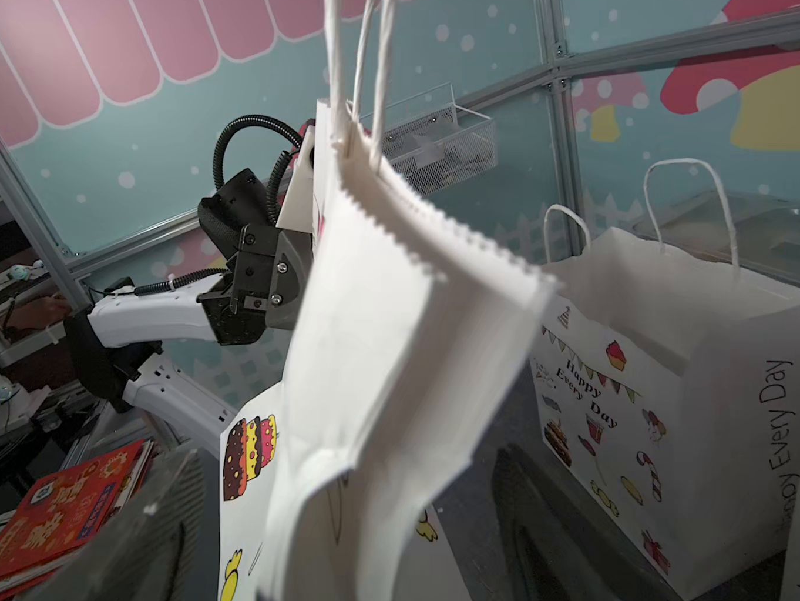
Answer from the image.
In this wrist-cam shot, is the bag seen at [728, 411] on the left or the right side of the fingers?
A) right B) left
Answer: A
How far must you still advance to be level with the bag seen at [728, 411]?
A) 39.5 cm B) 19.1 cm C) 4.4 cm D) 9.2 cm
Answer: B
